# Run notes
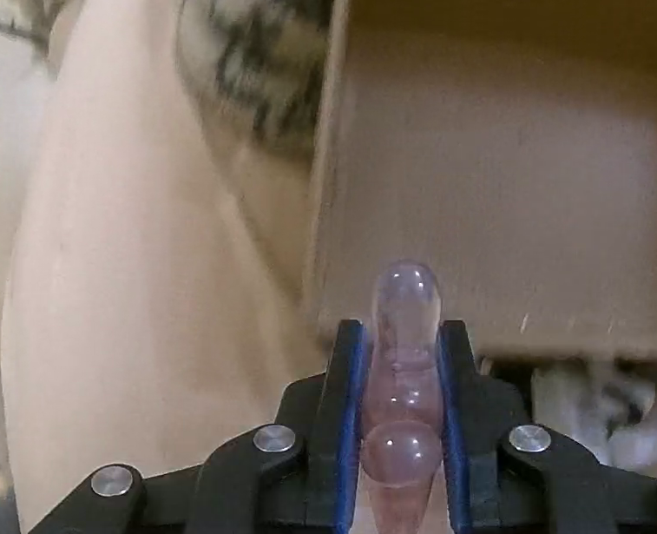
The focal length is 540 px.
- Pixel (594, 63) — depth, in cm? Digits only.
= 30
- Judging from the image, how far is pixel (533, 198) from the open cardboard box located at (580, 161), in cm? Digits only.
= 4
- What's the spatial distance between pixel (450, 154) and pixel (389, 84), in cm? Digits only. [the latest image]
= 6
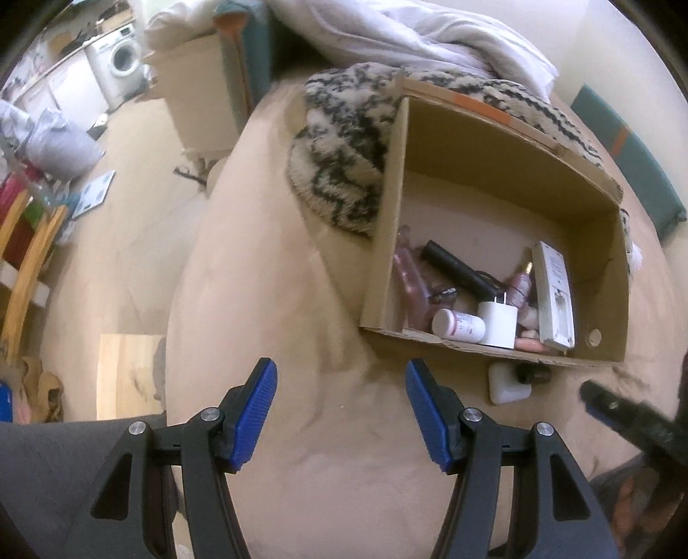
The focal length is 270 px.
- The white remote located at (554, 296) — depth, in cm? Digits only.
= 22
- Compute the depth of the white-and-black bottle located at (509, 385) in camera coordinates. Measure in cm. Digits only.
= 21
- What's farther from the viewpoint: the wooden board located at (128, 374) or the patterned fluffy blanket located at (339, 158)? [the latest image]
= wooden board
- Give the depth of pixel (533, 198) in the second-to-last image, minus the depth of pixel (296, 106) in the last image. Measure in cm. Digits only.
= -7
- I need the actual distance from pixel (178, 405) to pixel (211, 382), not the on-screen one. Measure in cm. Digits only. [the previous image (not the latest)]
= 2
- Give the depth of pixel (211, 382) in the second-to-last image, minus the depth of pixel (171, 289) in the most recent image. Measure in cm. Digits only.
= -46
